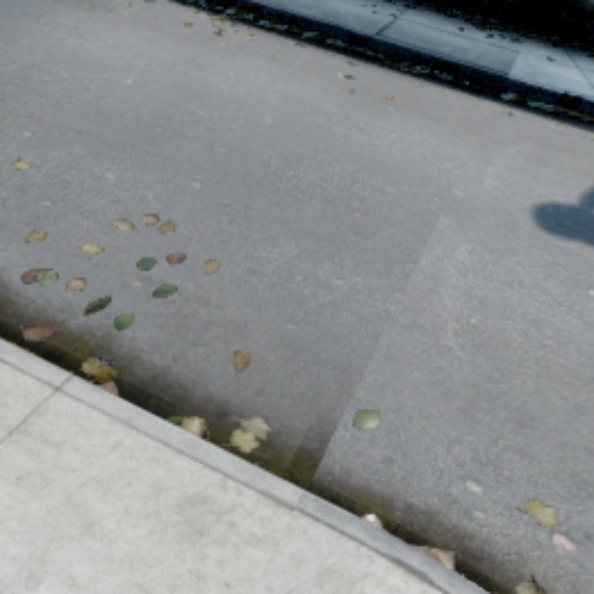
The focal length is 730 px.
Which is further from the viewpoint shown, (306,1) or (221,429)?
(306,1)

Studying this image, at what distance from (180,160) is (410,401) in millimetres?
2883

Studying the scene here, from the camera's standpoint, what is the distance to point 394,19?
35.0 ft

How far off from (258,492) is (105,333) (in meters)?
1.38

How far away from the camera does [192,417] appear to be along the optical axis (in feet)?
11.7

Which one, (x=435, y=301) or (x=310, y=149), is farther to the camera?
(x=310, y=149)

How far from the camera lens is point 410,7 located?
11361mm

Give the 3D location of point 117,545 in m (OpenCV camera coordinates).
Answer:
(-0.68, 0.92, 2.68)

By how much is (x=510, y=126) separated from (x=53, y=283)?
5.98m

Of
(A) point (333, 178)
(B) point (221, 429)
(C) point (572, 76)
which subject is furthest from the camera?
(C) point (572, 76)

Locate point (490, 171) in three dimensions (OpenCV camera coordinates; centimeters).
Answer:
(177, -120, 717)

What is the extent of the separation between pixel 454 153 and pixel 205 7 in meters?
4.51

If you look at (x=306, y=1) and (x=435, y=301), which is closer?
(x=435, y=301)

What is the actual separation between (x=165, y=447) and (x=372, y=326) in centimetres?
186

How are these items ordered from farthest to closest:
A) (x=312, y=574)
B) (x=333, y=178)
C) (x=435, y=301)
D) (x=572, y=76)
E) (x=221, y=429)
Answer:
(x=572, y=76)
(x=333, y=178)
(x=435, y=301)
(x=221, y=429)
(x=312, y=574)

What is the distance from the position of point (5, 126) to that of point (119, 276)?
7.18 feet

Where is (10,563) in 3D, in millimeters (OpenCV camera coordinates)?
(-1028, 944, 2500)

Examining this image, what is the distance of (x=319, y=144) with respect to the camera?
6779mm

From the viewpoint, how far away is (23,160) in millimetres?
5238

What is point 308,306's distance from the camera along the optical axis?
4614 mm

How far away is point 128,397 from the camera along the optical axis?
11.7ft

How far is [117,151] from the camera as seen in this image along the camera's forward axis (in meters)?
5.72

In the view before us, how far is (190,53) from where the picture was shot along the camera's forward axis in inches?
319
